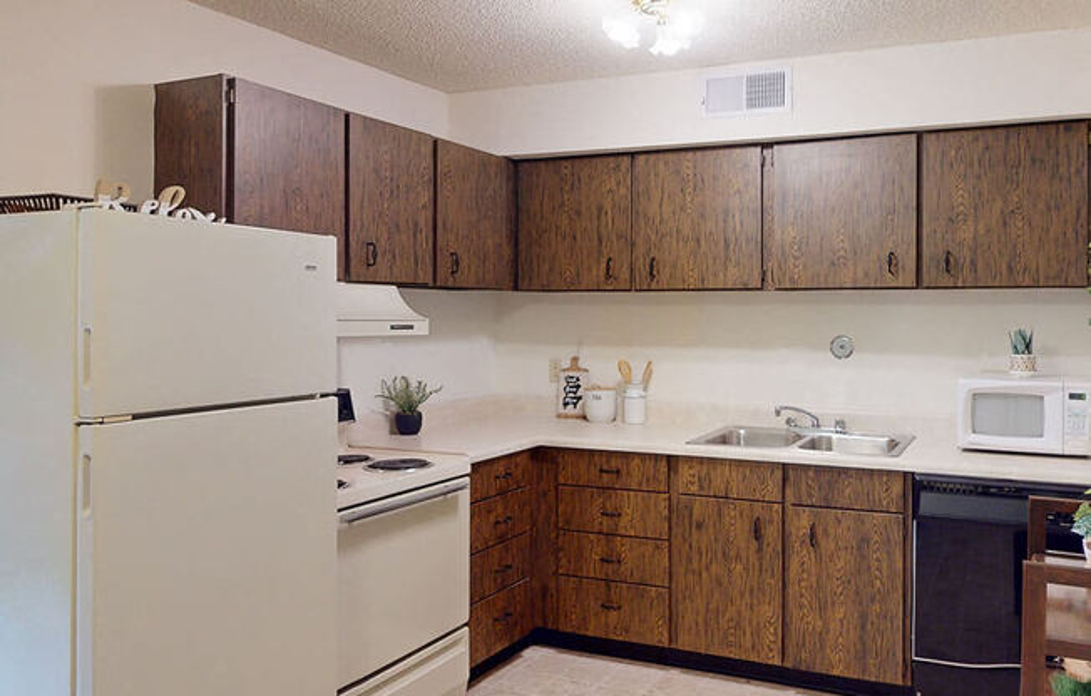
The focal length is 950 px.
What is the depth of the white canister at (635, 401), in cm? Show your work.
Edges: (634, 382), (634, 425)
True span ≈ 19.6 cm
Span in the image = 425 - 382 = 43 px
Distance from the camera = focal length · true span / span in the image = 950 · 19.6 / 43 = 433.0 cm
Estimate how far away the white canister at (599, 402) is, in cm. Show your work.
Edges: (599, 386), (599, 423)
True span ≈ 17.2 cm
Span in the image = 423 - 386 = 37 px
Distance from the camera = focal length · true span / span in the image = 950 · 17.2 / 37 = 441.6 cm
